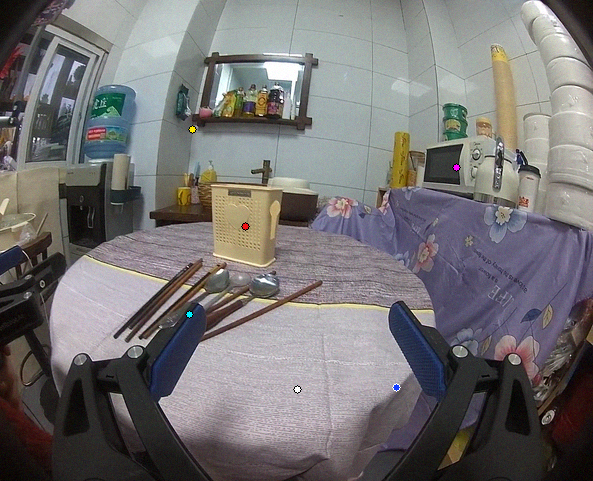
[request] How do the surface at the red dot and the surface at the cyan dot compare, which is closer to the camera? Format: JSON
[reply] {"answer": "surface at the cyan dot"}
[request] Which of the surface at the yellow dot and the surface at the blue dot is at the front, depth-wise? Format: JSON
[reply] {"answer": "surface at the blue dot"}
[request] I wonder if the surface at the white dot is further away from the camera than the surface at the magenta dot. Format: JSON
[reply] {"answer": false}
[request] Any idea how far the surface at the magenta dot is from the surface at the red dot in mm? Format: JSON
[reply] {"answer_mm": 899}
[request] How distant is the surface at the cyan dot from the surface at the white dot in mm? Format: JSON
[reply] {"answer_mm": 136}
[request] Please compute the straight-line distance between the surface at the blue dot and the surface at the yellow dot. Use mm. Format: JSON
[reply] {"answer_mm": 1632}
